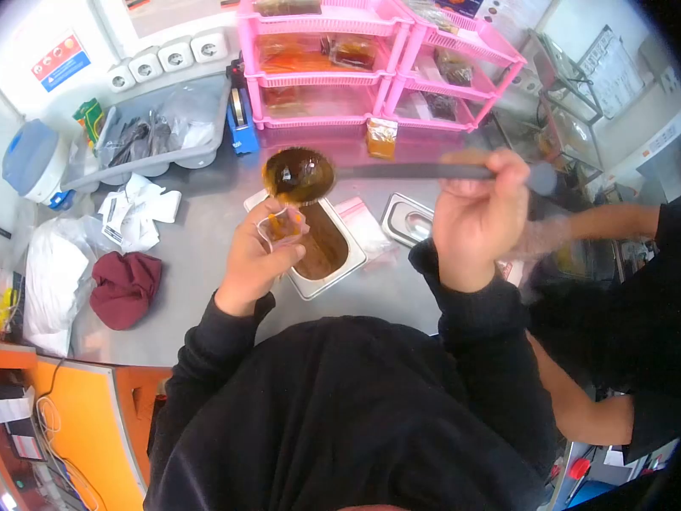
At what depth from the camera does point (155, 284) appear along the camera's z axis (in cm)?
43.2

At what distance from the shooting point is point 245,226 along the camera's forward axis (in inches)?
9.20

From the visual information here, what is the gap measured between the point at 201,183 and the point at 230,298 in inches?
18.07

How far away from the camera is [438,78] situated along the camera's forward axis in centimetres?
51.1

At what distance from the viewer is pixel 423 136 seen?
0.774 meters

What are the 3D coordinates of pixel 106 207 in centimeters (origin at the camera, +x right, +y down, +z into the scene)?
(-57.0, -12.4, 44.1)

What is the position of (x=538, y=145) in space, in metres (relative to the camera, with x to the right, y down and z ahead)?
(0.806, -0.438, 0.757)

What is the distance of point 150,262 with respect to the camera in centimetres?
42.8

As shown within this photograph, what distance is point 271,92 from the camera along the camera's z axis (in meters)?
0.603

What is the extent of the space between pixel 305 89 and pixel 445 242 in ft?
2.073

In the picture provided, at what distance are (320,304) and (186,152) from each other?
45.7 centimetres

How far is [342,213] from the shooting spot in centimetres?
52.2

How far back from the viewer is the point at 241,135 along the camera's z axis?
0.505 metres

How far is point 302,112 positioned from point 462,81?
457 millimetres

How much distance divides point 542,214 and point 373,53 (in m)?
0.533

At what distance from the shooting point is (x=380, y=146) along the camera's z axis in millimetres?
603

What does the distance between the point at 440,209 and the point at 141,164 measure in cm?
63.7

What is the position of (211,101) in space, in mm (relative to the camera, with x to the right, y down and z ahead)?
(-320, -397, 523)
